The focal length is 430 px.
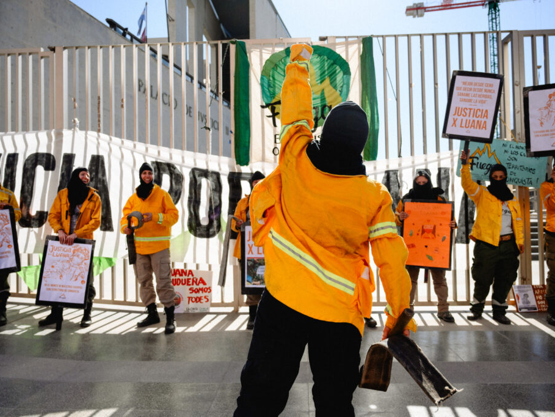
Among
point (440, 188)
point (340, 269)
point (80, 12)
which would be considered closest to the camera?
point (340, 269)

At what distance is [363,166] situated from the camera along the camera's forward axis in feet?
7.33

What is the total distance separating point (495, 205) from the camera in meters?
5.49

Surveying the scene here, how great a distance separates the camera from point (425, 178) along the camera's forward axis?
5.61m

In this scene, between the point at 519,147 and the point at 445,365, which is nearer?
the point at 445,365

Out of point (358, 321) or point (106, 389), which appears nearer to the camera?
point (358, 321)

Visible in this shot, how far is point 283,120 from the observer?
2328 mm

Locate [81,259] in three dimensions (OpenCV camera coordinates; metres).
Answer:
(-2.45, 0.64, 5.41)

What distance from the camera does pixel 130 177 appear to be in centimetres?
621

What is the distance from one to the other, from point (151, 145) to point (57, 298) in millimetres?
2387

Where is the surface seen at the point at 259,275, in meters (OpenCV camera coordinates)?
(-0.23, 0.85, 5.50)

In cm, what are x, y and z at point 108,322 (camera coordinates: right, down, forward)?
(-220, 148, 562)

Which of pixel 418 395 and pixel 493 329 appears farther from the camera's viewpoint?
pixel 493 329

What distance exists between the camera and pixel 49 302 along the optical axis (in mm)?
5300

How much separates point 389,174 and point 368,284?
4148mm

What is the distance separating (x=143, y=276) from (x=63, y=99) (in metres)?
3.20

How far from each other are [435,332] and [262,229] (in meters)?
3.60

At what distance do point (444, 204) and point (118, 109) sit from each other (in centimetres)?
1114

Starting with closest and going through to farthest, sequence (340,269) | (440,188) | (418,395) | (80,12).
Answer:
(340,269) < (418,395) < (440,188) < (80,12)

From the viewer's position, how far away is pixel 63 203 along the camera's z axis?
17.9 feet

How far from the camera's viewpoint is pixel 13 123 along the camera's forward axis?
9.81 meters

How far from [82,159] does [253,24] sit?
47.9ft

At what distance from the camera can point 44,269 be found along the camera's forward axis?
5.37 meters
